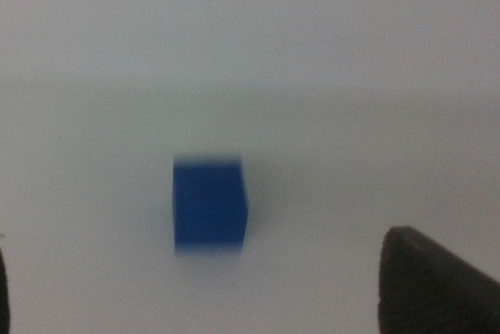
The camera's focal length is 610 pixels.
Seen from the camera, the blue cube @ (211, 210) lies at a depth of 415mm.
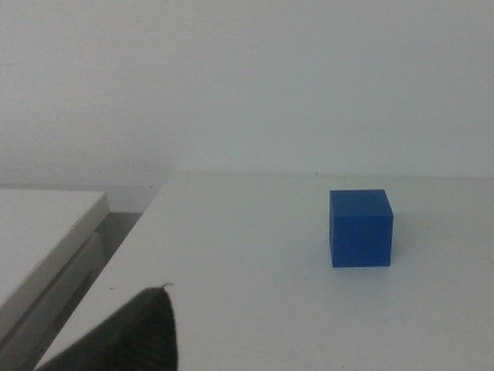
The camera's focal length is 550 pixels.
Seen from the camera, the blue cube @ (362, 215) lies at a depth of 441mm.
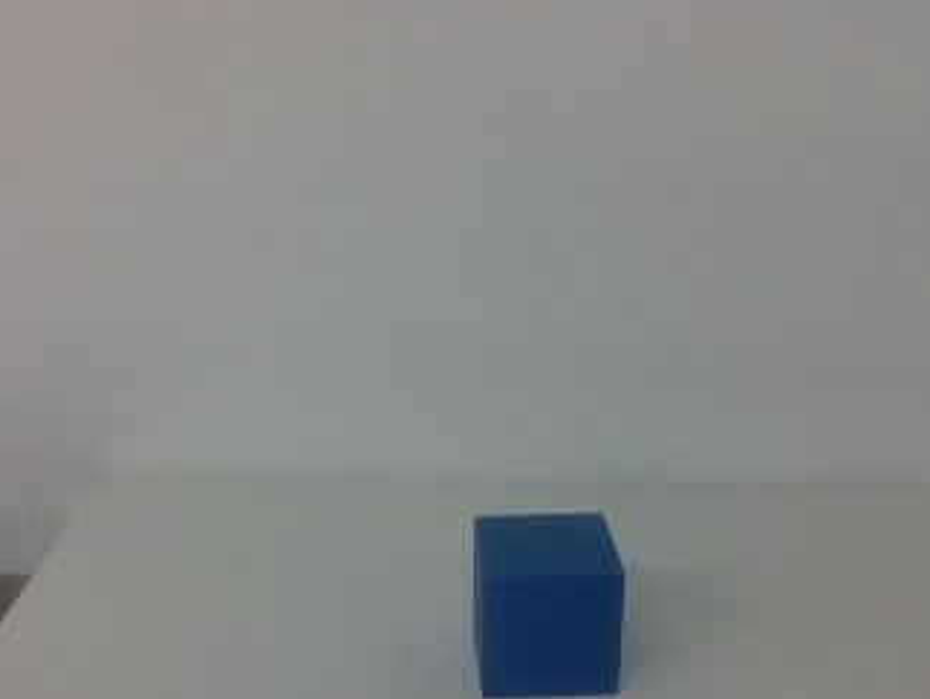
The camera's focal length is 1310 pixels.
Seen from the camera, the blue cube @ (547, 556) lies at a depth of 454mm.
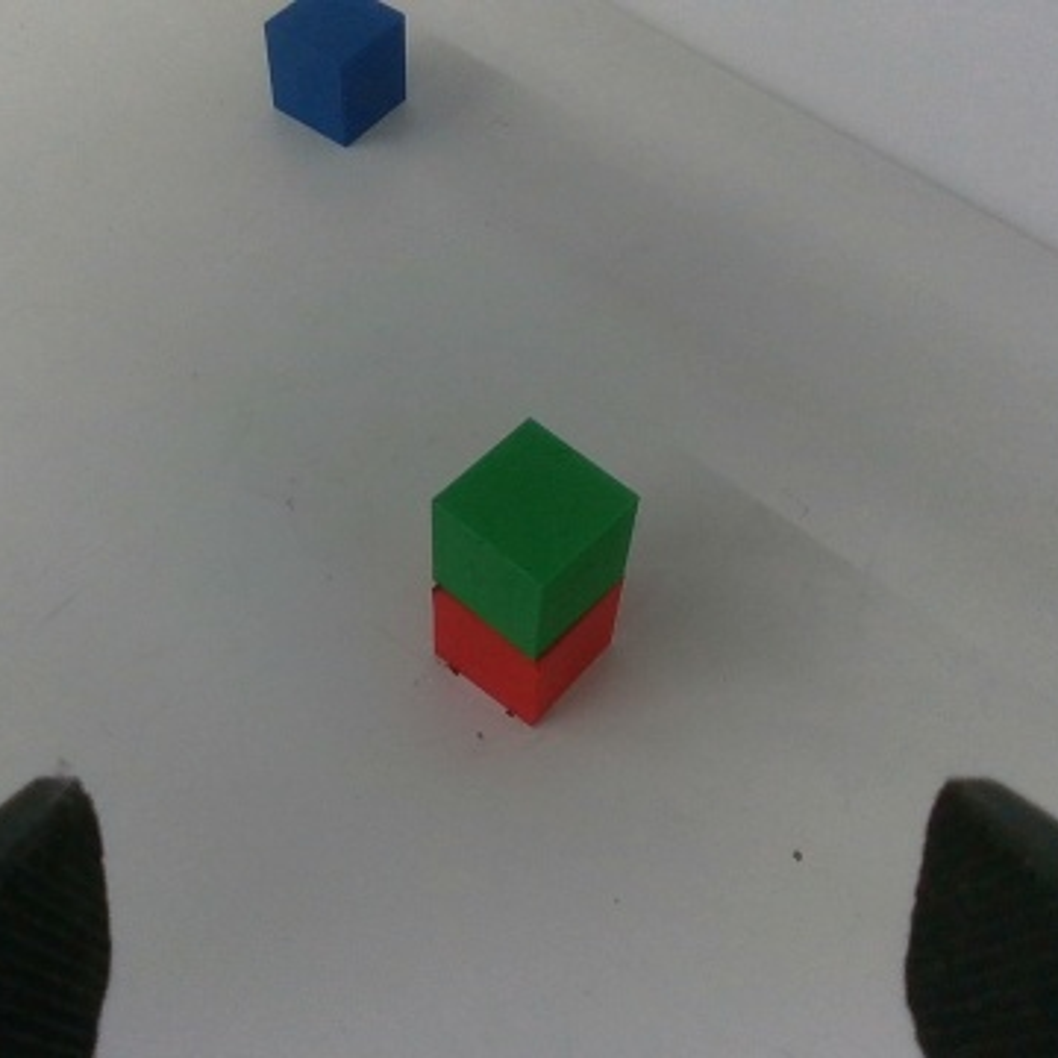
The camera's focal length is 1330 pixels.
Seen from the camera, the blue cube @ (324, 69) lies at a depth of 639mm.
